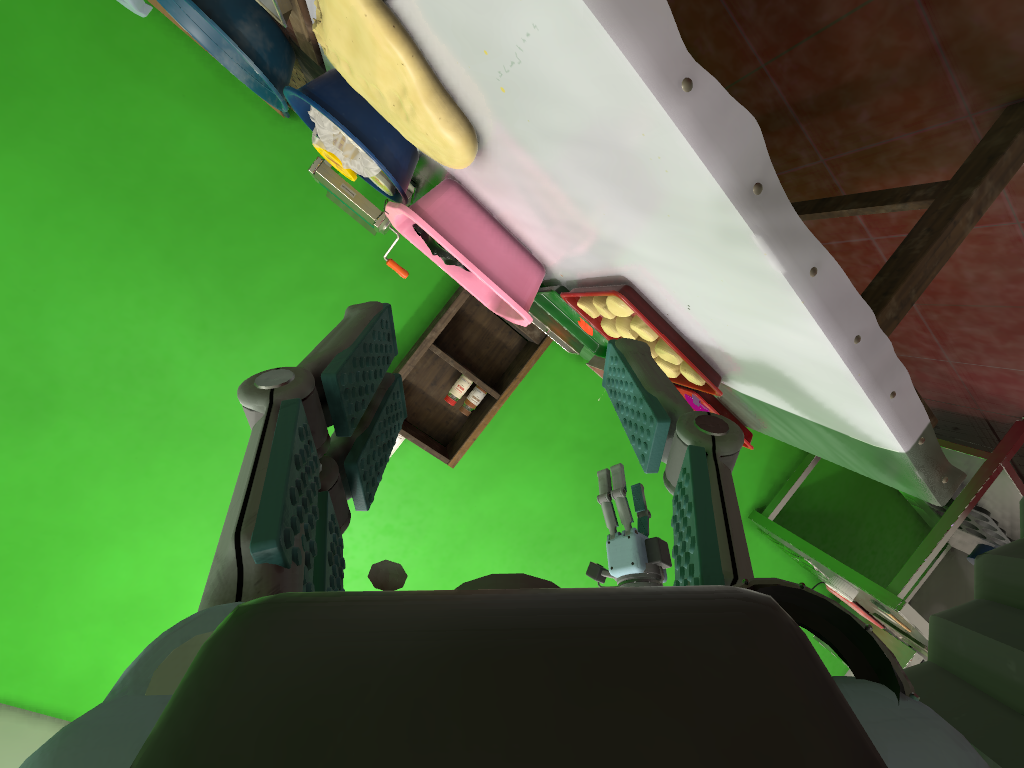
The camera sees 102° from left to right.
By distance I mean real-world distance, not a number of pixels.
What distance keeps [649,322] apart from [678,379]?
22.8cm

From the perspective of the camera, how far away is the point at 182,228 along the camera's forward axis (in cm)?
109.8

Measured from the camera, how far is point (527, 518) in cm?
157.7

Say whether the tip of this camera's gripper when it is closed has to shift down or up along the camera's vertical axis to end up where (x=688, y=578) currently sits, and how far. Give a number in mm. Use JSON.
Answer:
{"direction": "down", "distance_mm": 33}

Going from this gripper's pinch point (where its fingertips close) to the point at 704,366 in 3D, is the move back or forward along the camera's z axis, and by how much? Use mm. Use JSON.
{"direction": "forward", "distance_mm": 562}

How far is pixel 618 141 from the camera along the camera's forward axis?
376 mm

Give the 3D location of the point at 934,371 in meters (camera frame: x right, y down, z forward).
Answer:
(1.539, -0.046, 1.505)

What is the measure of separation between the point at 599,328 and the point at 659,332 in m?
0.237

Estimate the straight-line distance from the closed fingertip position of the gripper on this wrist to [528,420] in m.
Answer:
1.366

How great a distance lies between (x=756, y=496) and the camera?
1.883 metres

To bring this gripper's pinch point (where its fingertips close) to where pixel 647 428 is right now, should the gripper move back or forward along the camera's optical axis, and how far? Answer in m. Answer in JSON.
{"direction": "back", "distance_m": 0.025}

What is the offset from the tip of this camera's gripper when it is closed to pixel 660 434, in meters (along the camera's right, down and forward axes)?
(0.040, 0.013, -0.030)

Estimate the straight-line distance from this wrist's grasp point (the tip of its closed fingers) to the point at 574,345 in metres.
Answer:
1.012

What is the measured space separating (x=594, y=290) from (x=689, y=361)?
20.0 cm

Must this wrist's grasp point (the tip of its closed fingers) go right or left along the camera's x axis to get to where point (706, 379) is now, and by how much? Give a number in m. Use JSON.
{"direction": "right", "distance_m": 0.326}

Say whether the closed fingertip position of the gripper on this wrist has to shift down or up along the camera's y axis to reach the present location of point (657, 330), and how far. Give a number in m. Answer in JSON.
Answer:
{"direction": "up", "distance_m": 0.084}

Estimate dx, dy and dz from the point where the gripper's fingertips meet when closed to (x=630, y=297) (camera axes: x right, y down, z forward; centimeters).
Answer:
(18.5, -13.3, 50.2)

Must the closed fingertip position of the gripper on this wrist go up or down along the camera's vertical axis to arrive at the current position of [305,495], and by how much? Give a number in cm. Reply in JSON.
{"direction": "down", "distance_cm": 2.0}

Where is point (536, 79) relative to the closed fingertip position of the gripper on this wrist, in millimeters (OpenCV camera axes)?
(25, -279, 245)

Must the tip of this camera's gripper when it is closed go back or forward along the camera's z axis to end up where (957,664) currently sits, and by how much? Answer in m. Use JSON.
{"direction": "forward", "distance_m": 0.107}
